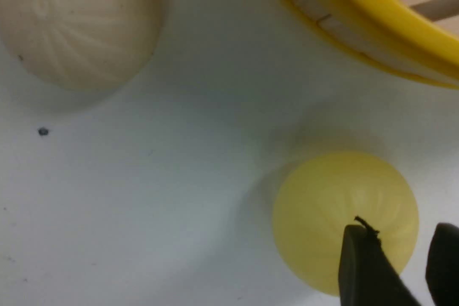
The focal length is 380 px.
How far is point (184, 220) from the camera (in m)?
0.155
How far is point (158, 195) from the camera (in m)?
0.153
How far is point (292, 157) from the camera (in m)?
0.150
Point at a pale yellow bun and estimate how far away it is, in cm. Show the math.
Location: (328, 203)
Edge pixels: (276, 244), (413, 193)
Span in pixels = sqrt((413 - 276)^2 + (244 - 193)^2) = 146 px
Real span: about 5.5 cm
Distance from the camera = focal length * real span / span in pixels = 380 * 5.5 / 146 = 14.3 cm
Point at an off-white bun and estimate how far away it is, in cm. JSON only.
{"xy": [77, 38], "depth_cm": 11.8}
